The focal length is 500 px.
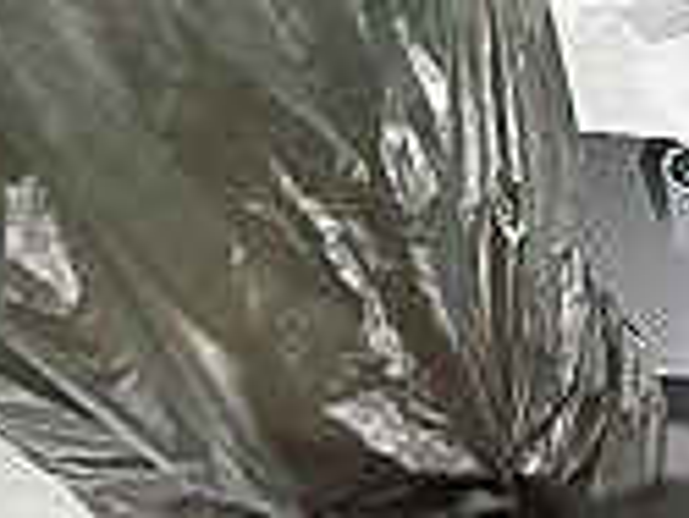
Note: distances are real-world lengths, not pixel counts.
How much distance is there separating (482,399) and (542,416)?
0.023m

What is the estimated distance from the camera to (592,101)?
2.997 ft

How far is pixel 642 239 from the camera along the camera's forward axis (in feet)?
1.720

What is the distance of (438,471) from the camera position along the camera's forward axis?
0.125 meters

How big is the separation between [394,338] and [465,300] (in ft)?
0.069

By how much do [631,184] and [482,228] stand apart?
1.670 feet

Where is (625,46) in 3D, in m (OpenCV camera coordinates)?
(0.549, -0.416, 0.940)

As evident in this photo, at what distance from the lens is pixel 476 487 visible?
0.125 m

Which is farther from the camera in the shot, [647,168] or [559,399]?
[647,168]

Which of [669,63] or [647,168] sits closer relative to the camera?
[647,168]

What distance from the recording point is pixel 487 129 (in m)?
0.140

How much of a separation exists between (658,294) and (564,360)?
45.2cm

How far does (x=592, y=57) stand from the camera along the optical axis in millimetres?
924

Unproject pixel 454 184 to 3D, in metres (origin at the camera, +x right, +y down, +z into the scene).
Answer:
(0.030, -0.020, 0.133)

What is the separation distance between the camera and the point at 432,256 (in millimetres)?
127

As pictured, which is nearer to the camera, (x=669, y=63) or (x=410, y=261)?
(x=410, y=261)

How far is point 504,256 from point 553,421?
4.9 centimetres

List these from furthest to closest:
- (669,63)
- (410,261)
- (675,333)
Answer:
(669,63) > (675,333) > (410,261)

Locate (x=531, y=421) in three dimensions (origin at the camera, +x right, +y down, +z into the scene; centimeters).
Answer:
(5.1, 4.4, 13.2)

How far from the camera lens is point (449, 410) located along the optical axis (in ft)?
0.410

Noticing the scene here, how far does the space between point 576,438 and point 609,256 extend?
437 mm

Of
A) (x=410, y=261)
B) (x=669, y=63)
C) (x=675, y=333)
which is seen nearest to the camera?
(x=410, y=261)

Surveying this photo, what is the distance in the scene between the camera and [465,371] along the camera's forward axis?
0.125 meters
